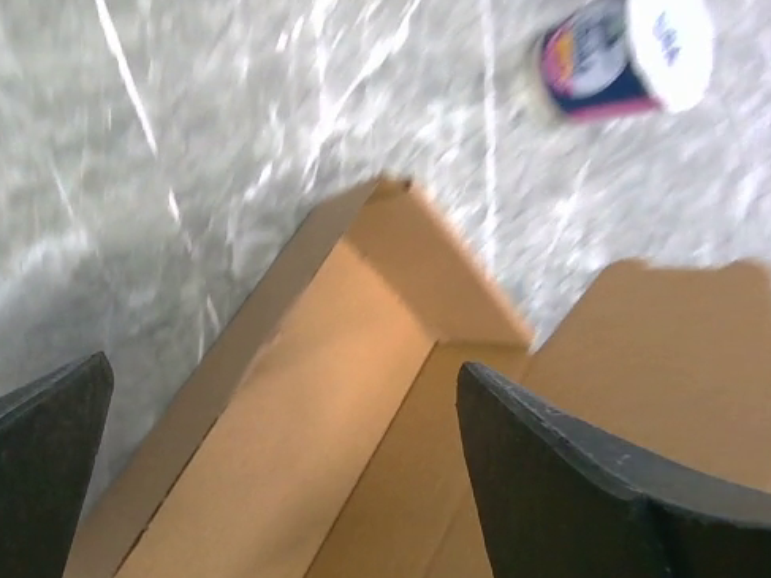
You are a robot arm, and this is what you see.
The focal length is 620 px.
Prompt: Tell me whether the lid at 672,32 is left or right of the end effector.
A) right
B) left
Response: A)

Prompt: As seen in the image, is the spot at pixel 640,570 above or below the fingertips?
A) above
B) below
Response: B)

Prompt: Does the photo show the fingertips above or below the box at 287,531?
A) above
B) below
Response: A)

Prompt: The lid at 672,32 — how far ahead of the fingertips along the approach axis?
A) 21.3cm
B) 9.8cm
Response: A)

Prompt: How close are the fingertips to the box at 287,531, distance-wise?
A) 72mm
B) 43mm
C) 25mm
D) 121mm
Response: D)

